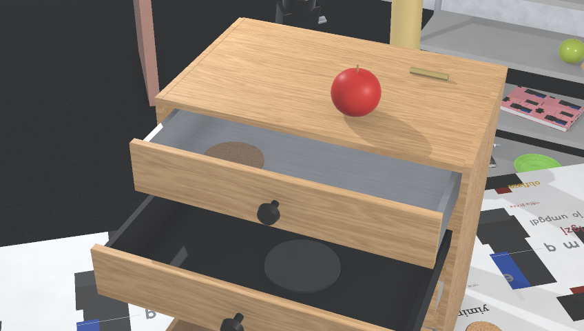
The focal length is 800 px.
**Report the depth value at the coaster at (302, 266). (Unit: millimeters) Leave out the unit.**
1041

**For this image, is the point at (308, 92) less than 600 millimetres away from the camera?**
nope

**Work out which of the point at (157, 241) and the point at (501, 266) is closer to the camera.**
point at (157, 241)

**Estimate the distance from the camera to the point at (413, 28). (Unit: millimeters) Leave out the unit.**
1241

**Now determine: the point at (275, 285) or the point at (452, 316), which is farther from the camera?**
point at (452, 316)

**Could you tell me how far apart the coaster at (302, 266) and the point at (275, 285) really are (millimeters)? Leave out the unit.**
47

